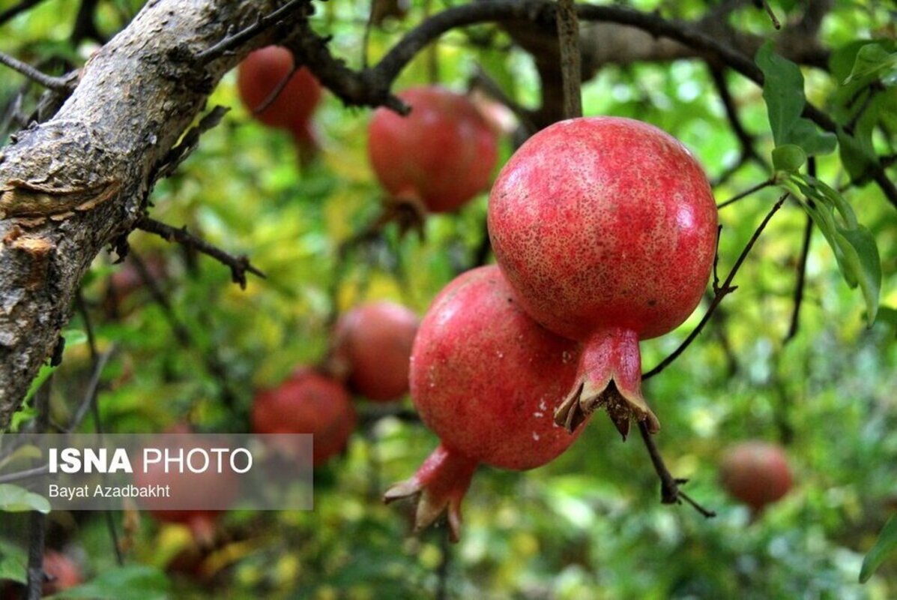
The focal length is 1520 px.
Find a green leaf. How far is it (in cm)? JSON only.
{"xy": [843, 236], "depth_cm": 56.1}
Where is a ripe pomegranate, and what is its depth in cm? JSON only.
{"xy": [605, 249], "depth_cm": 52.4}
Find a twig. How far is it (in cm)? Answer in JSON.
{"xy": [96, 410], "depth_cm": 75.0}
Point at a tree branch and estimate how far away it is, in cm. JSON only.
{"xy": [719, 292], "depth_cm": 56.5}
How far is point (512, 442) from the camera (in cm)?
60.4
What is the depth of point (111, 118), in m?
0.530
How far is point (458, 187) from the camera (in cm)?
95.1
